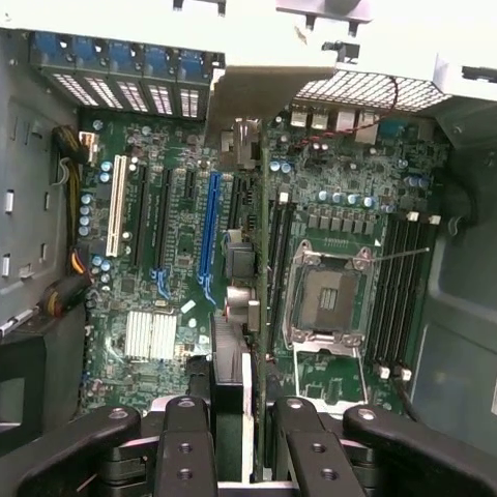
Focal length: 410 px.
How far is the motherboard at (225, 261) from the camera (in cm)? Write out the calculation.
Physical size ≈ 30.5 cm
Endpoints: (91, 260), (427, 264)
Apparent size = √((427 − 91)² + (264 − 260)²) = 336 px
Distance from the camera = focal length × physical size / apparent size = 410 × 30.5 / 336 = 37.2 cm
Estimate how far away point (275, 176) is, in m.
0.360
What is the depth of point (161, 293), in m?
0.367
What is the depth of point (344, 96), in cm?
30.0
